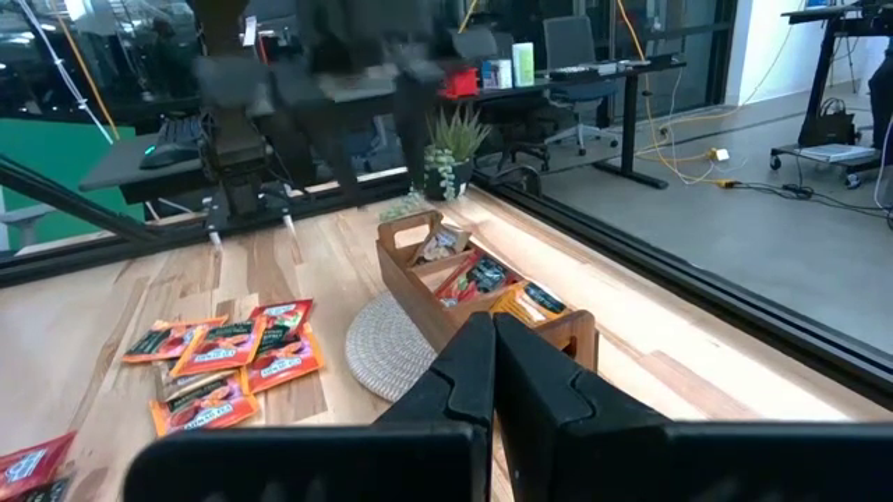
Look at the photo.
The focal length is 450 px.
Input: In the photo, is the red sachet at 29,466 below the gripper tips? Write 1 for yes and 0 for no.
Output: 1.
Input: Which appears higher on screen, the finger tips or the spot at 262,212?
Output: The spot at 262,212 is higher in the photo.
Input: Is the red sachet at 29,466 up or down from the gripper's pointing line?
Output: For pointing at the red sachet at 29,466, the required vertical shift in the gripper frame is down.
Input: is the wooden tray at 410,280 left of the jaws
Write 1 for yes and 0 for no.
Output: 1
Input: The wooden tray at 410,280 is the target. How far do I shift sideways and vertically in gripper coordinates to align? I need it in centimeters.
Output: The gripper should go 5.0 centimeters left and 10.3 centimeters down.
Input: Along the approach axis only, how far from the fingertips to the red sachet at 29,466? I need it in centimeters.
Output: Looks like 13.7 centimeters.
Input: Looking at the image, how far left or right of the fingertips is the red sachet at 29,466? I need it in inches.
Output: For the red sachet at 29,466: 11.9 inches left.
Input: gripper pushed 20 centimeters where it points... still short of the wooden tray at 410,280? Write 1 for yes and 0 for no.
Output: 1
